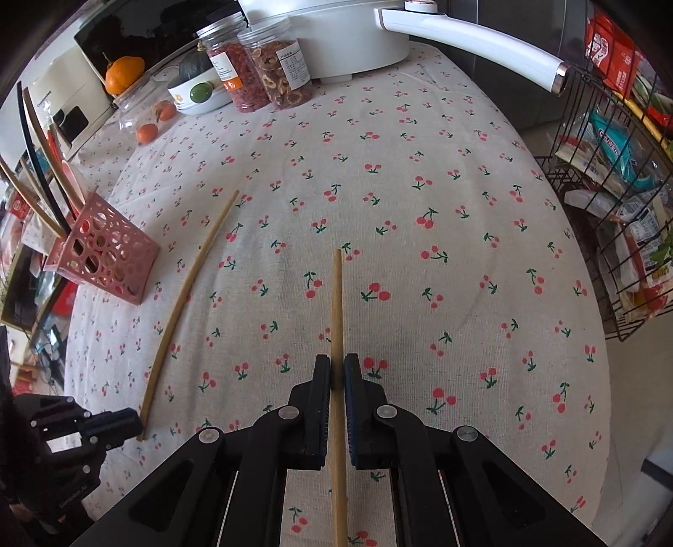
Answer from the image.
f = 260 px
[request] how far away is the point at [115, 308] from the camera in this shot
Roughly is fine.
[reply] approximately 8 inches
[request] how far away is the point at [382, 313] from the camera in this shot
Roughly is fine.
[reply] approximately 6 inches
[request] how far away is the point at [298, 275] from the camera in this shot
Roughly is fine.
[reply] approximately 7 inches
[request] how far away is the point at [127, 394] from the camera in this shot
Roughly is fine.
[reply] approximately 7 inches
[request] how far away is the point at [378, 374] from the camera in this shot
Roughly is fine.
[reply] approximately 5 inches
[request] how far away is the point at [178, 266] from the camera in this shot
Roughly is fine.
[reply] approximately 8 inches
